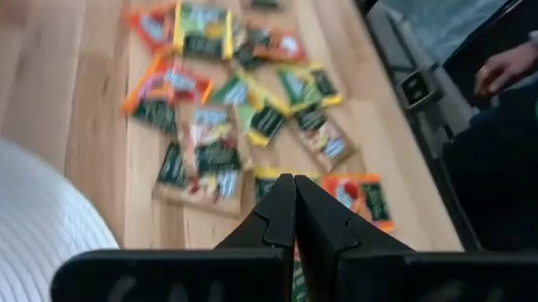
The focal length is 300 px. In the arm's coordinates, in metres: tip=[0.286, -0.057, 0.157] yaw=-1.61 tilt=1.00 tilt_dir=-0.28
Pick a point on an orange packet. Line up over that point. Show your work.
Orange packet: pixel (355, 188)
Going straight down, the gripper lands at: (212, 272)
Error right in the picture ≈ 0.145 m
Error up in the picture ≈ 0.095 m
Picture right, in the arm's axes = (cos(yaw), sin(yaw)) = (cos(-1.61), sin(-1.61)) = (-0.039, -0.999)
Picture up, in the arm's axes = (-sin(yaw), cos(yaw)) = (0.999, -0.039)
Move = error right × picture right + error up × picture up = 0.145 × (-0.039, -0.999) + 0.095 × (0.999, -0.039) = (0.089, -0.149) m
Target = tip + move = (0.286, -0.057) + (0.089, -0.149) = (0.375, -0.206) m
Length of the move = √(0.089² + (-0.149)²) = 0.174 m
Lined up already (within 0.02 m)? 0.174 ≥ 0.02, so no
